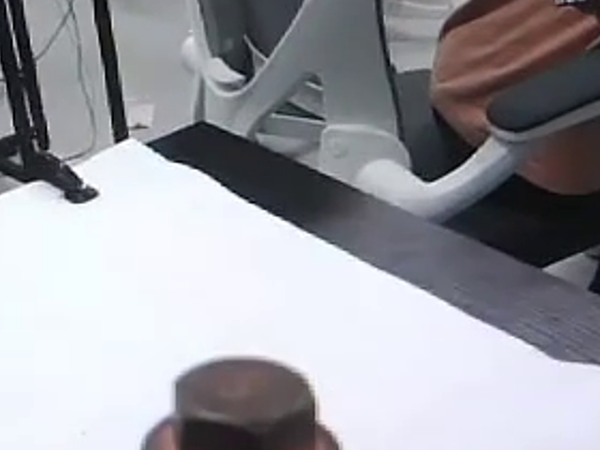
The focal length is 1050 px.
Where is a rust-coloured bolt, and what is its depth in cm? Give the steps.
Position in the image: (245, 427)
Endpoints: (173, 406), (318, 427)
Size in the image = √((318 − 173)² + (427 − 406)²) = 147 px
Real size ≈ 1.5 cm
Distance = focal length × real size / size in the image = 1050 × 1.5 / 147 = 10.7 cm
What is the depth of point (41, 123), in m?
2.364
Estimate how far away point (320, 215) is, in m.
0.741
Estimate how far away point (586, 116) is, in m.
1.115
